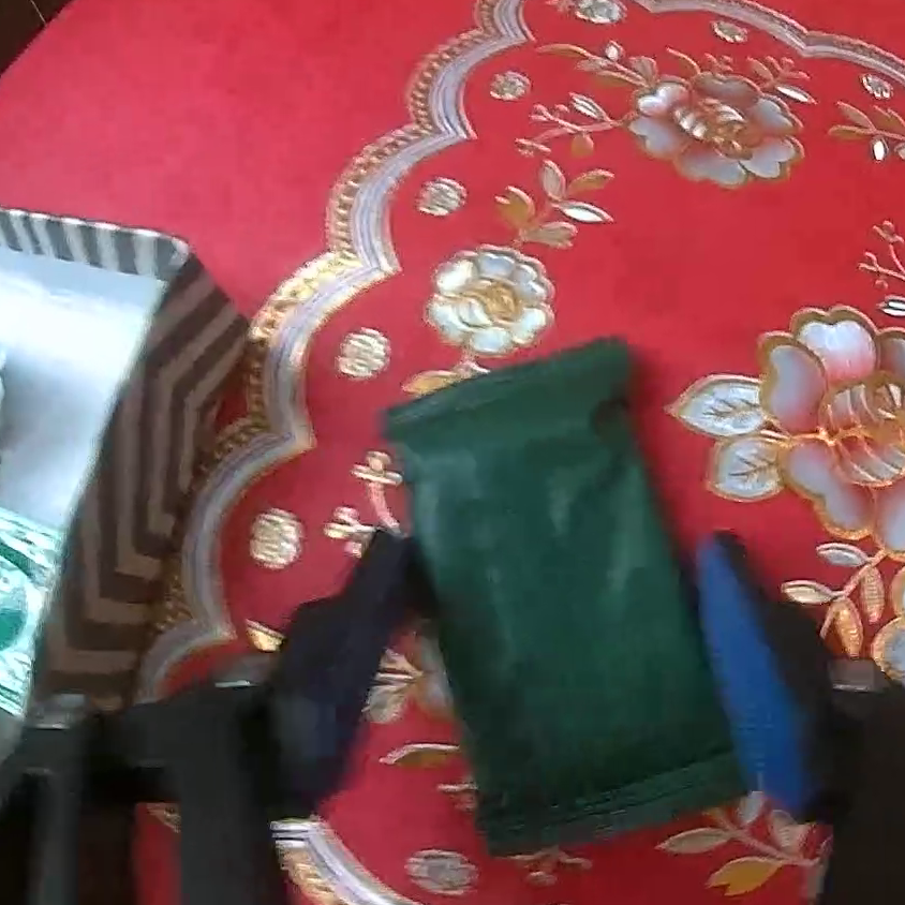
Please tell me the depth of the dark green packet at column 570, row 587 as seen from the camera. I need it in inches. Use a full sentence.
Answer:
The range from the camera to the dark green packet at column 570, row 587 is 4.6 in.
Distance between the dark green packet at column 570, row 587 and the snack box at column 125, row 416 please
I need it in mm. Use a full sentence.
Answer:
The segment joining the dark green packet at column 570, row 587 and the snack box at column 125, row 416 has a length of 87 mm.
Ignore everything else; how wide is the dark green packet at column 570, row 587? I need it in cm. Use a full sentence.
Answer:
The span of the dark green packet at column 570, row 587 from edge to edge is 4.8 cm.
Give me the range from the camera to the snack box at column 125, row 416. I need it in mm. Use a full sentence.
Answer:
The camera is separated from the snack box at column 125, row 416 by 99 mm.
